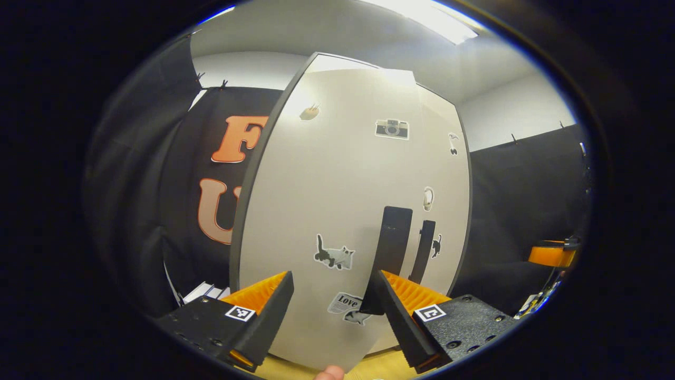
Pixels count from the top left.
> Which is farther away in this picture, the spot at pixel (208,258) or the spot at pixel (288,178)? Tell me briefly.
I'd go with the spot at pixel (208,258).
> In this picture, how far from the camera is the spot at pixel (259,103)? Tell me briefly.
Depth: 76.1 centimeters.
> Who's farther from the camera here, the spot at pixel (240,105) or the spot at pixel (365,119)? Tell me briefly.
The spot at pixel (240,105), I'd say.
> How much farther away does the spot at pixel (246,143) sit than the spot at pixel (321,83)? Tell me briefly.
Close to 40.9 centimeters.
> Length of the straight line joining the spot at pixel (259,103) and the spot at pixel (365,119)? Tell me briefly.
About 81.2 centimeters, straight-line.
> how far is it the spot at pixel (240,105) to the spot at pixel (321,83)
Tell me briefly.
Roughly 72.2 centimeters.
